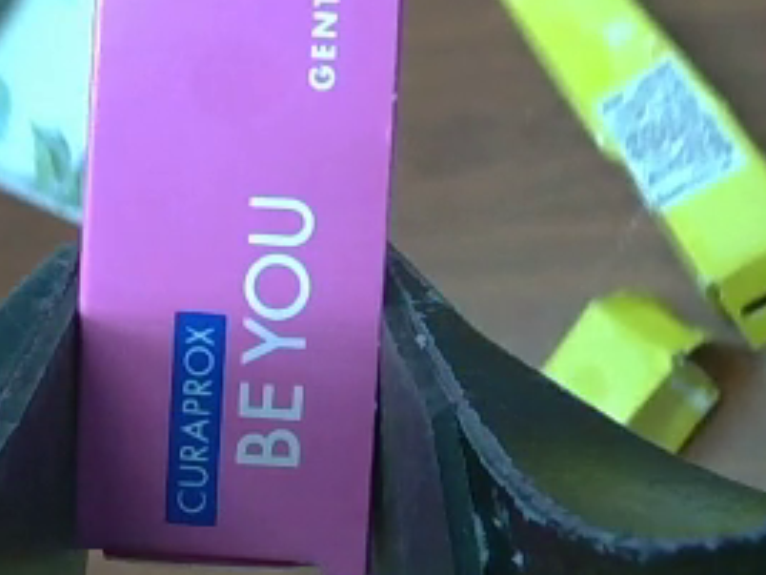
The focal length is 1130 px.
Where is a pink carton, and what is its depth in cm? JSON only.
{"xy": [250, 7], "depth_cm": 12.0}
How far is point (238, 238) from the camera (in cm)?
12.1
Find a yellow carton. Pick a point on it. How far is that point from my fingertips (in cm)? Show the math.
Where the fingertips would meet: at (226, 267), depth ≈ 14.9 cm
Yellow carton: at (744, 230), depth ≈ 35.9 cm
Ahead = object depth - fingertip depth = 35.9 - 14.9 = 21.0 cm
Right of the fingertips ≈ 16.4 cm
Down from the fingertips ≈ 1.4 cm
Distance = √(ahead² + right² + down²) = √(21.0² + 16.4² + 1.4²) = 26.7 cm
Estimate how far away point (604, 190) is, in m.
0.432
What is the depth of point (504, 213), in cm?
45.6
